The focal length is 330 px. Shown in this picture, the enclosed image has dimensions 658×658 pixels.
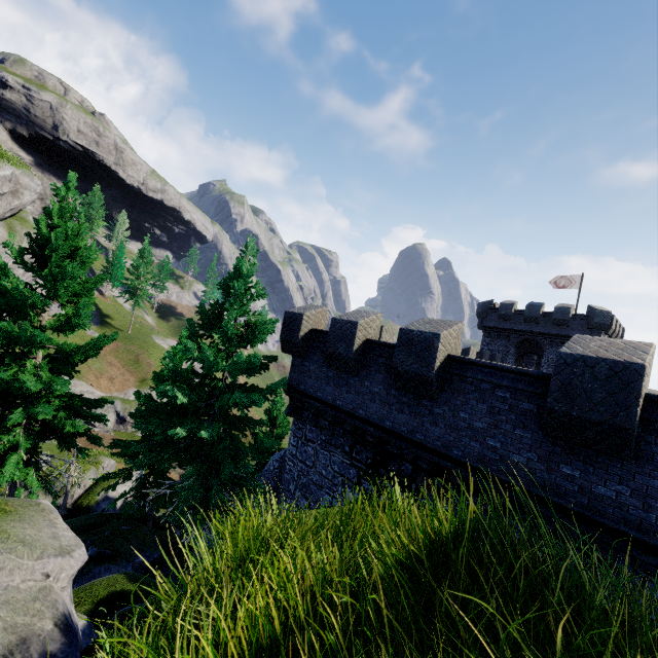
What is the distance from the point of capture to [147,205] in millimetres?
78125

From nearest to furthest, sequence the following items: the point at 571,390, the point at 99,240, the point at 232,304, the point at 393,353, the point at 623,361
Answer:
1. the point at 623,361
2. the point at 571,390
3. the point at 393,353
4. the point at 232,304
5. the point at 99,240

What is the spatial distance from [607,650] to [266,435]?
2592 centimetres

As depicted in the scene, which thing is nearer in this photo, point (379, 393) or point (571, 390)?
point (571, 390)

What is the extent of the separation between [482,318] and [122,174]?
76573 mm

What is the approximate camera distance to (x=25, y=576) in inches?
147

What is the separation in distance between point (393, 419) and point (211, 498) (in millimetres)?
6274

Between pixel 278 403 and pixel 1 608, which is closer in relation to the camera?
pixel 1 608

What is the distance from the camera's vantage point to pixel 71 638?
366 cm

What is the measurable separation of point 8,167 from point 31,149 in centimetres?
4012

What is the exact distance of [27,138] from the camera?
5928 cm

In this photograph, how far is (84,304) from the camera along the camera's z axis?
35.0 feet

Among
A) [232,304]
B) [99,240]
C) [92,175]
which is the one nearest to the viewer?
[232,304]

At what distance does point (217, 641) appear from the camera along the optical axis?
2.15 metres

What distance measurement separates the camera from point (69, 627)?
12.2ft

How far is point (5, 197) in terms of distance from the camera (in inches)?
1334

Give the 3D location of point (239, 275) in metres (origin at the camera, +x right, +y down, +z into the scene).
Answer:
(-3.45, -2.07, 12.61)

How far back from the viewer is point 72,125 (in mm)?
61594

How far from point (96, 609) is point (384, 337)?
1727 cm

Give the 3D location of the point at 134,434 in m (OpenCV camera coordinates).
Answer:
(-21.74, 11.76, 36.72)

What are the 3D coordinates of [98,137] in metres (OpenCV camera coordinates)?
(-45.91, -38.14, 65.44)

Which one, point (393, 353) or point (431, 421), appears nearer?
point (431, 421)

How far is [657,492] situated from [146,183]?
9167cm
